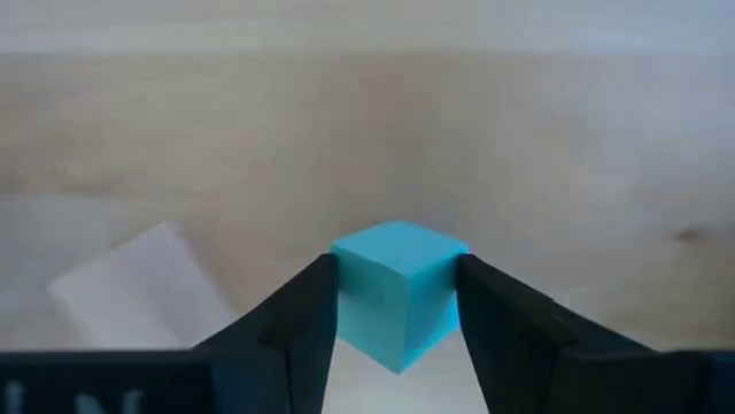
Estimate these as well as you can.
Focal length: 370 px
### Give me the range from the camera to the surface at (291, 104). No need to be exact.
11 cm

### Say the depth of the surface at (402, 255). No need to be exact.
10 cm

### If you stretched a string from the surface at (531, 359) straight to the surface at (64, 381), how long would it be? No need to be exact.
7 cm

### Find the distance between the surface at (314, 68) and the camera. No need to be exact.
11 cm

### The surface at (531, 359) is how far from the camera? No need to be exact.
7 cm

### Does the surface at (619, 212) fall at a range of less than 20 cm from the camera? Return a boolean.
true

